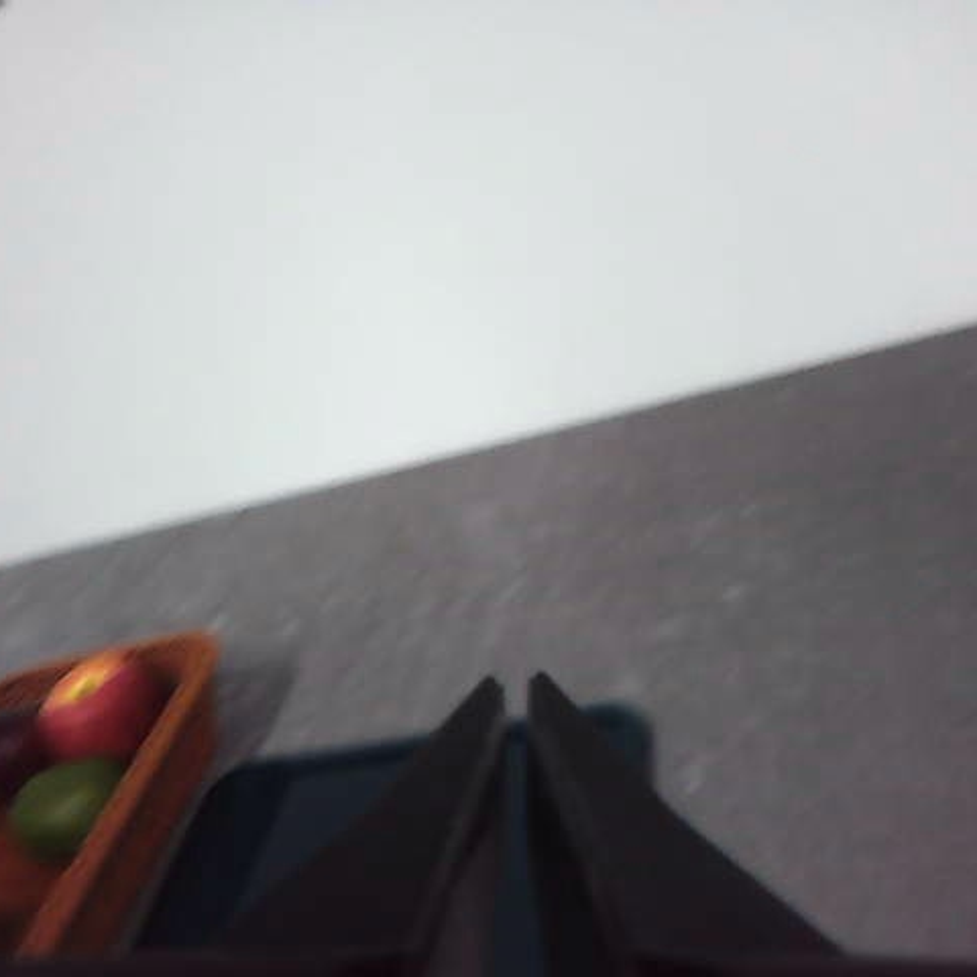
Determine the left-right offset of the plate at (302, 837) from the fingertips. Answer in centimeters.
left by 11.2
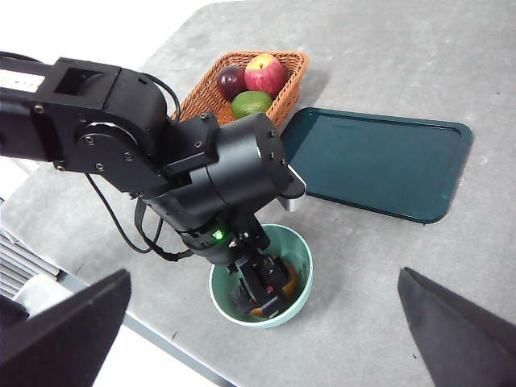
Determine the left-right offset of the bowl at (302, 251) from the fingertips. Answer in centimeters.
right by 4.2
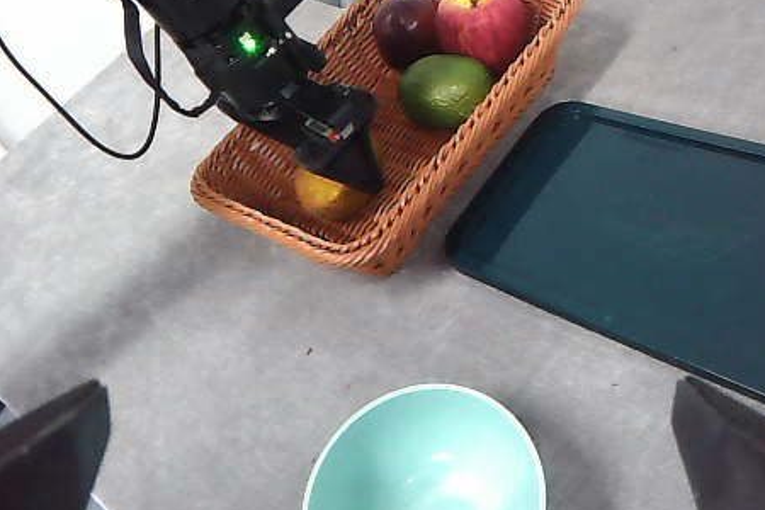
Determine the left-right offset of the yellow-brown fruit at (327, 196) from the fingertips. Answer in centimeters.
left by 4.5
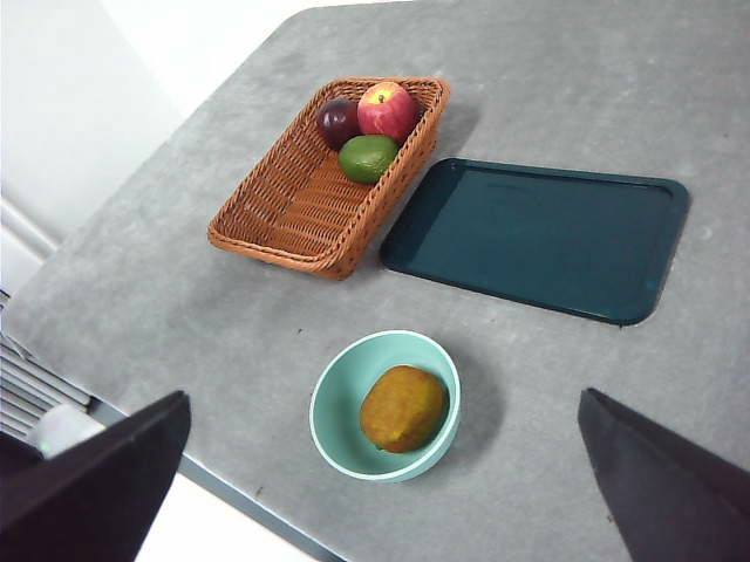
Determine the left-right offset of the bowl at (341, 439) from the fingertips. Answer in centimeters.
left by 3.4
